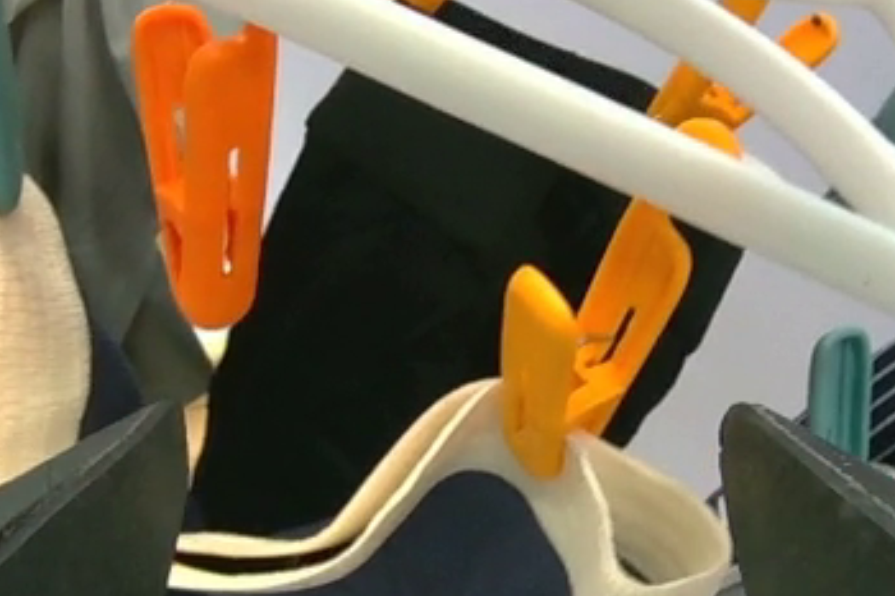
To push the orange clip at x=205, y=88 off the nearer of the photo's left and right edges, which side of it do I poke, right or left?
Right.
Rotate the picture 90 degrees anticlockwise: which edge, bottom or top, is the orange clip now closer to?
Bottom.
